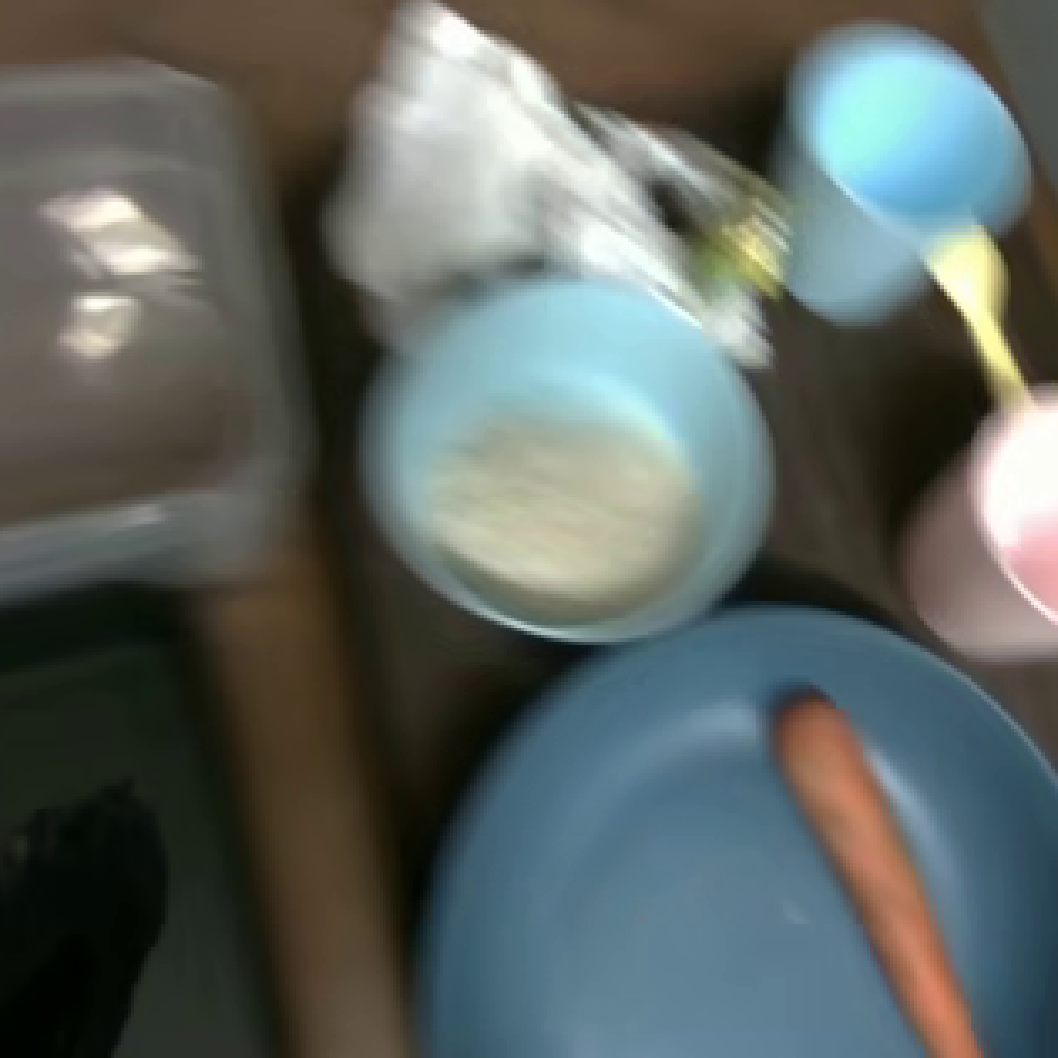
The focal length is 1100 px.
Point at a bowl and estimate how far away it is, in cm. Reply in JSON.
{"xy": [562, 350], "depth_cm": 37.7}
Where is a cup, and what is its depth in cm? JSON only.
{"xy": [898, 156], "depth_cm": 40.8}
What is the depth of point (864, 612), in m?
0.39
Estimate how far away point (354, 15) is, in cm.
44.1
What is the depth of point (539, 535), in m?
0.37
